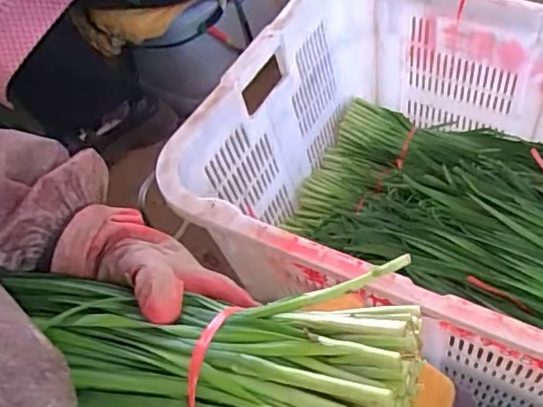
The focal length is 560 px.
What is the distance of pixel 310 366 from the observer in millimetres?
277

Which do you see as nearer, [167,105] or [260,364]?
[260,364]

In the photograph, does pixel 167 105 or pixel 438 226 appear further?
pixel 167 105

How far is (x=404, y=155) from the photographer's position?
93.8 cm

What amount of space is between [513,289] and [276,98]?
43.2 centimetres

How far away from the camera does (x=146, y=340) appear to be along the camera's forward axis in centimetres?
31.2

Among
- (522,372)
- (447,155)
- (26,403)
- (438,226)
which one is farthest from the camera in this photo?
(447,155)

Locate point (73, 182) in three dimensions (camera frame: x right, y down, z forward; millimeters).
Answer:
(-123, -12, 399)

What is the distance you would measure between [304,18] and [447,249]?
0.398 metres

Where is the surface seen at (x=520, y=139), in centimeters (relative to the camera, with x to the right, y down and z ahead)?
(41.5, -10.7, 87.8)

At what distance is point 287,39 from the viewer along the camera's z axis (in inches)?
32.75

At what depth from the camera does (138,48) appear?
1.234m

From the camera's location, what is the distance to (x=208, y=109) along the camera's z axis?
725mm

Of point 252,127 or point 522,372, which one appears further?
point 252,127

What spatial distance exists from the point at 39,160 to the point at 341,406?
0.263 m

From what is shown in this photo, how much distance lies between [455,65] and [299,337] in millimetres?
713

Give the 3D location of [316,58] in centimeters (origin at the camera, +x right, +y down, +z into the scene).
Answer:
(7.9, -22.5, 89.9)

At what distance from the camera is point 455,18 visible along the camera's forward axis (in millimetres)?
811

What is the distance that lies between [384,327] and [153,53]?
106.0 centimetres

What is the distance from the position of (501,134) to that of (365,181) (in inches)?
9.61

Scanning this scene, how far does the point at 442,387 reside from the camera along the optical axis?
0.439m

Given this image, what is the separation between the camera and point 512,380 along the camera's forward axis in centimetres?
59.6

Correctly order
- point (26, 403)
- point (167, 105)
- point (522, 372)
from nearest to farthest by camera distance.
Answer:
point (26, 403) → point (522, 372) → point (167, 105)
